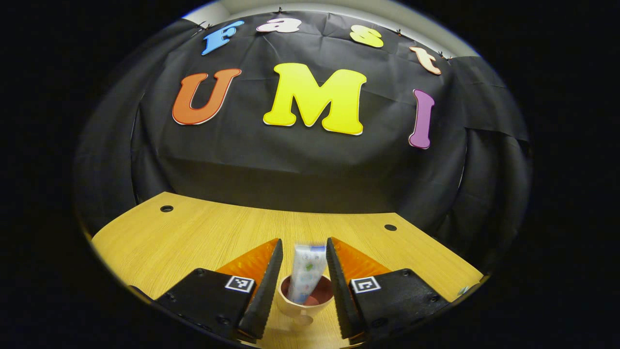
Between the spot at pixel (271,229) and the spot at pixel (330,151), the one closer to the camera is the spot at pixel (271,229).
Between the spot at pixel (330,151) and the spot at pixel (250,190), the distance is 31.2 cm.
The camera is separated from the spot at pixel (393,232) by 45.9 cm.
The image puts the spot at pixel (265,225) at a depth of 43.6 cm.
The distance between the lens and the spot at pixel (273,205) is 53.8 cm.
